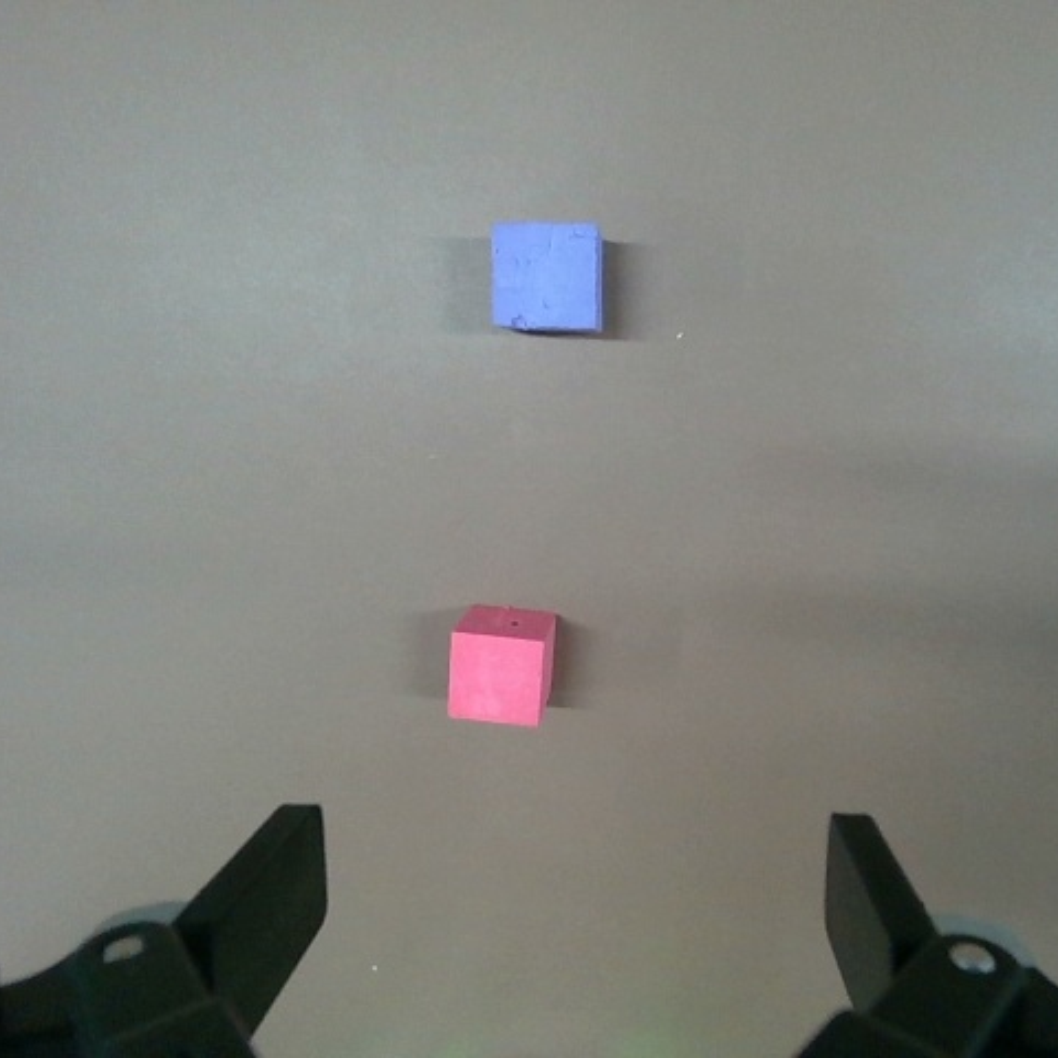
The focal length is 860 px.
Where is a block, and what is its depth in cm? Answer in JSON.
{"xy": [547, 265], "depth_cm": 49.5}
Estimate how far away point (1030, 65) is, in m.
0.516
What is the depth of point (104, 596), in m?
0.607
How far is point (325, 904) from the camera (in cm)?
15.6
